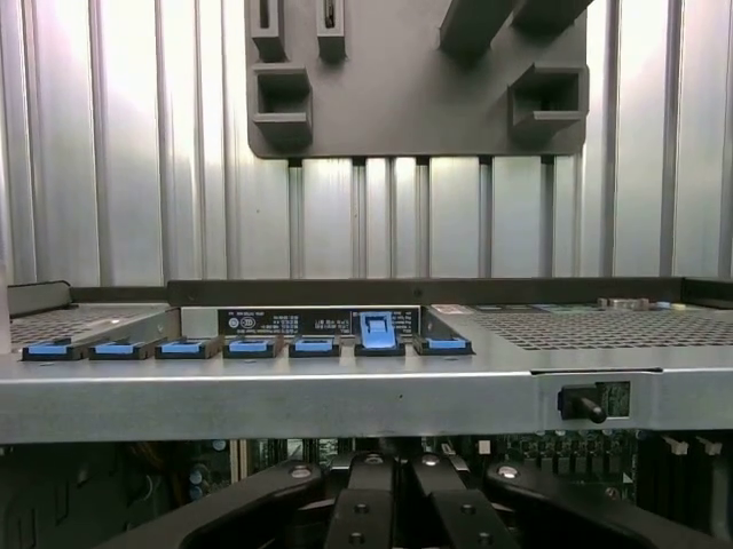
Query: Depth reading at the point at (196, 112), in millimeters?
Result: 278
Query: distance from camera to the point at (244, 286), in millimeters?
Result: 270
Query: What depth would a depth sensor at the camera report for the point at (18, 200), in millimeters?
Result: 276
